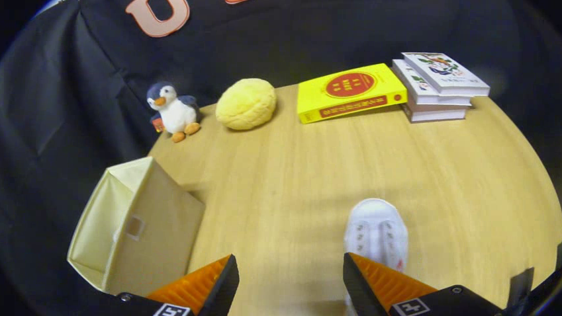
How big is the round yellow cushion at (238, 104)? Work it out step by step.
True size ≈ 15.7 cm
Opposite edges: (216, 106), (277, 102)
Apparent size = √((277 − 216)² + (106 − 102)²) = 61 px
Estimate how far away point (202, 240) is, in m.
0.384
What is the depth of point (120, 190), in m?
0.394
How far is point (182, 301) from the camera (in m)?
0.079
